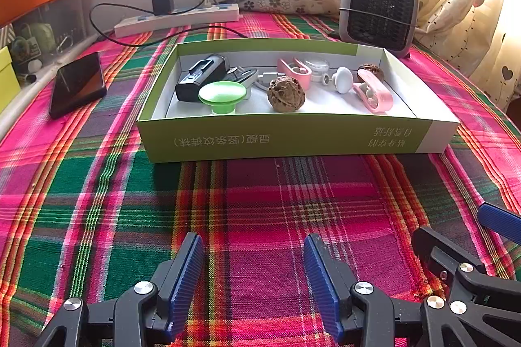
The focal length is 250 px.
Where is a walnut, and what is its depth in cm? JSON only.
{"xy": [285, 94], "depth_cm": 18.5}
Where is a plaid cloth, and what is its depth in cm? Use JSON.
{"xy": [70, 211], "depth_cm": 13.8}
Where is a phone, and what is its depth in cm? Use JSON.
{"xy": [79, 83], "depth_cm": 24.2}
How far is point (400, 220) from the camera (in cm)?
13.5
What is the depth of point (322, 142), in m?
0.159
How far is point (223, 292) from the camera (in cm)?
11.0
